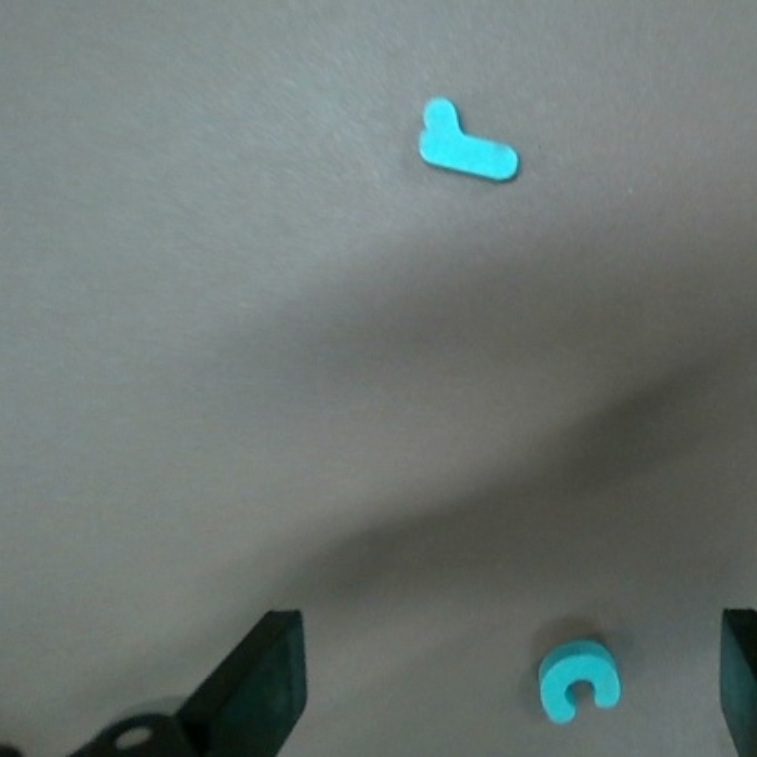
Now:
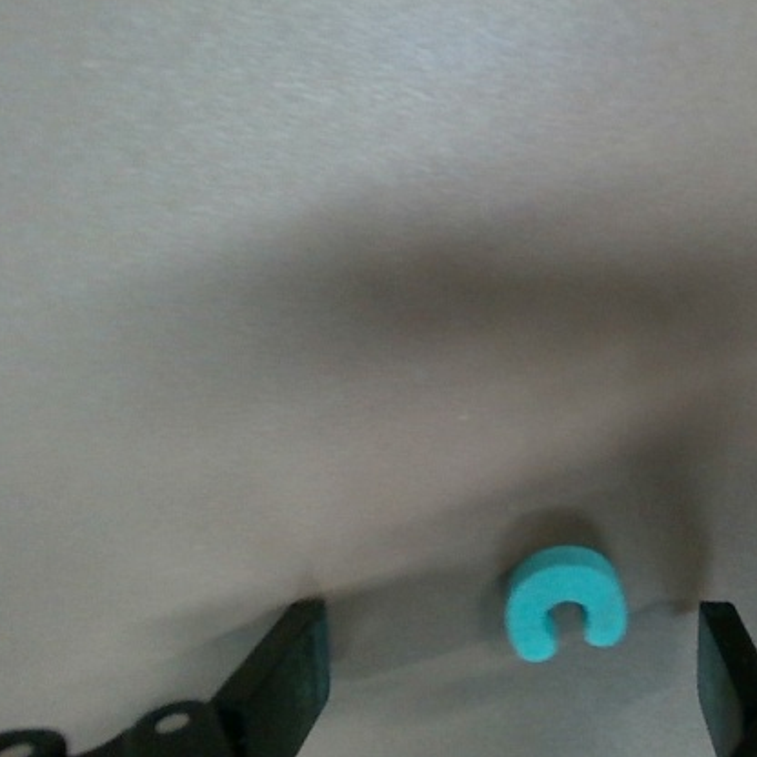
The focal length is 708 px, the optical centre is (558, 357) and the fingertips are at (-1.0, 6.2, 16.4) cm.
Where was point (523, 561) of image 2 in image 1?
[548, 653]
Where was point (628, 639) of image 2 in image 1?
[626, 700]
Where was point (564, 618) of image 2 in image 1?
[579, 691]
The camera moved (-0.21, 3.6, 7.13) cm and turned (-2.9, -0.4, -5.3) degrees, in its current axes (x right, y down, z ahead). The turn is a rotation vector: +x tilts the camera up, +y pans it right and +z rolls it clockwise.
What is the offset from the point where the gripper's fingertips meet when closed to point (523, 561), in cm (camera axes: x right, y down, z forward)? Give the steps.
In image 1: (548, 653)
Lens distortion: small
With the camera's turn undone = (548, 653) rotated by (2.9, 0.4, 5.3) degrees = (528, 610)
Parallax in y = 610 - 561 = 49 px
Pixels from centre = 610 - 357 = 253 px
Depth = (focal length · move down - pixels from centre · move ahead) / parallax = (708 · 3.6 - 253 · 7.13) / 49 = (2548.8 - 1803.89) / 49 = 744.91 / 49 = 15.2 cm
Right of the camera = (x - centre x) · depth / focal length = (523 - 558) · 15.2 / 708 = -0.8 cm
Down from the camera = (y - centre y) · depth / focal length = (561 - 357) · 15.2 / 708 = 4.4 cm
Offset = (right, down, depth) - fingertips = (-0.8, 4.4, 15.2) - (-1.0, 6.2, 16.4) = (0.2, -1.8, -1.2) cm
Between the fingers? no
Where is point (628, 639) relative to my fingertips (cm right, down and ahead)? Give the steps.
In image 1: (626, 700)
Lens distortion: small
With the camera's turn undone = (626, 700) rotated by (2.9, 0.4, 5.3) degrees = (600, 662)
Parallax in x = 600 - 628 = -28 px
Pixels from centre = 600 - 558 = 42 px
Depth = (focal length · move right - pixels from centre · move ahead) / parallax = (708 · (-0.21) - 42 · 7.13) / (-28) = (-148.68 - 299.46) / (-28) = -448.14 / (-28) = 16.0 cm
Right of the camera = (x - centre x) · depth / focal length = (628 - 558) · 16.0 / 708 = 1.6 cm
Down from the camera = (y - centre y) · depth / focal length = (639 - 357) · 16.0 / 708 = 6.4 cm
Offset = (right, down, depth) - fingertips = (1.6, 6.4, 16.0) - (-1.0, 6.2, 16.4) = (2.6, 0.2, -0.4) cm
Between the fingers? maybe
